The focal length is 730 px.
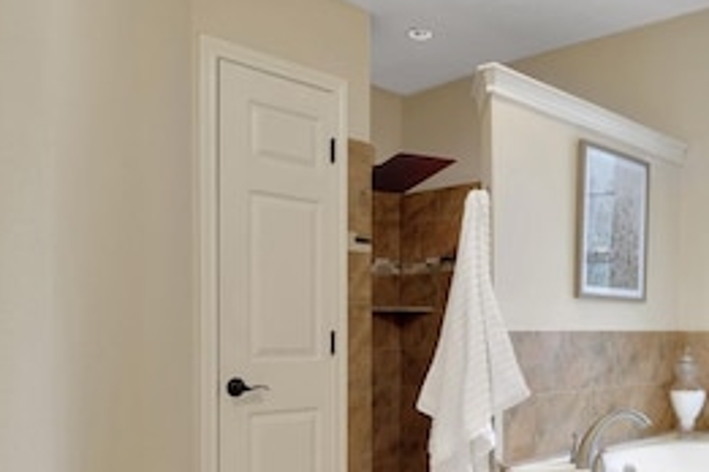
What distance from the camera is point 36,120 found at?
1.50m

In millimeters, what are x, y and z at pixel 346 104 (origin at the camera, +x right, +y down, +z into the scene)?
(7, -525, 3261)

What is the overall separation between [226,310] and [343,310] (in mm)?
477

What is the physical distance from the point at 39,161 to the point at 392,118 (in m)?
3.08

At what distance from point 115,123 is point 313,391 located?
1208mm

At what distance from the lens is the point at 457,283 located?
2.33 metres

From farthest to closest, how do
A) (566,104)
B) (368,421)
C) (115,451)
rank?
(368,421)
(566,104)
(115,451)

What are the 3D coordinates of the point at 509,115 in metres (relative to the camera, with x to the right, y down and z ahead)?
(0.54, -0.41, 2.52)

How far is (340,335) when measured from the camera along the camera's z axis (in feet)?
10.1

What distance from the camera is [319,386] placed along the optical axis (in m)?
3.02

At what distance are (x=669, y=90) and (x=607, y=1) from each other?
481 millimetres

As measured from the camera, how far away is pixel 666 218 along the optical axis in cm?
305

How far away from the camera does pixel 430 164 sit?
3.74m

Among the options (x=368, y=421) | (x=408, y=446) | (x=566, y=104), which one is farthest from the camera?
(x=408, y=446)

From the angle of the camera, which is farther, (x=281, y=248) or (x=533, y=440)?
(x=281, y=248)

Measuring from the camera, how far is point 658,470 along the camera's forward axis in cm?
245

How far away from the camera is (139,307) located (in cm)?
246

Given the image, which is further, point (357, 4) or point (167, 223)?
point (357, 4)

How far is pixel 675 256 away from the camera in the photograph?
10.1 ft

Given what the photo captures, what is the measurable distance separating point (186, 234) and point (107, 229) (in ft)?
1.72

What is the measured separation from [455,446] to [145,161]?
1294mm

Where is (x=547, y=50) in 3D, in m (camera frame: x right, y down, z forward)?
(0.97, -0.92, 3.68)
